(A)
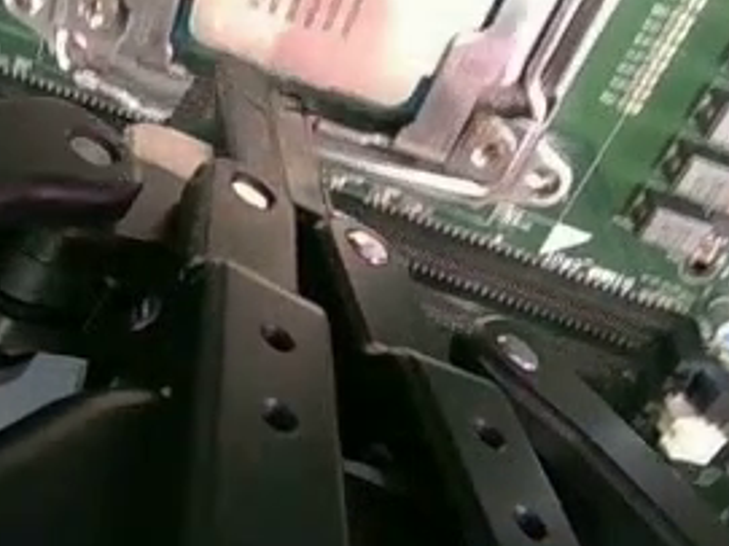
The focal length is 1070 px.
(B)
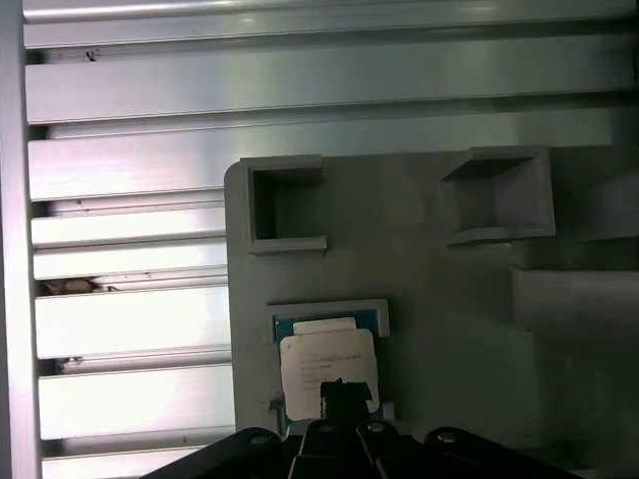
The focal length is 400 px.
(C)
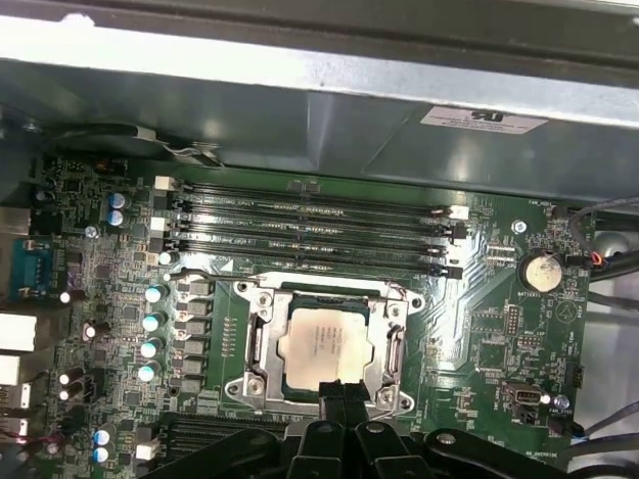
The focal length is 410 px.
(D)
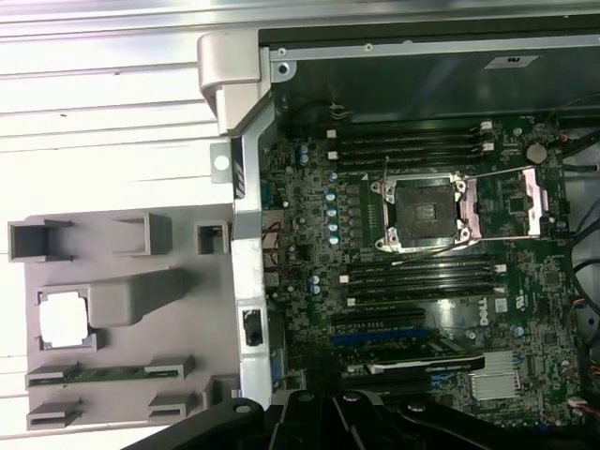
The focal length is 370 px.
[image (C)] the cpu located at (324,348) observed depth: 213 millimetres
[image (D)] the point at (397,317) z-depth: 355 millimetres
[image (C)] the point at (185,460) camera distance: 96 millimetres
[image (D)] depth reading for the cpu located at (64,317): 347 millimetres
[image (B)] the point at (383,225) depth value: 200 millimetres
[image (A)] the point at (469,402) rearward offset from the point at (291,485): 24 millimetres
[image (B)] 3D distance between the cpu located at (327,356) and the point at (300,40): 162 millimetres
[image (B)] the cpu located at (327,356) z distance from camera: 182 millimetres
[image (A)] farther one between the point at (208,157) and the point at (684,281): The point at (684,281)
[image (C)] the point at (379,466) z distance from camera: 91 millimetres
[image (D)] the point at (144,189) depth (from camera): 374 millimetres
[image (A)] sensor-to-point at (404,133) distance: 181 millimetres
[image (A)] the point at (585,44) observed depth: 172 millimetres
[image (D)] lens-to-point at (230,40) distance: 210 millimetres
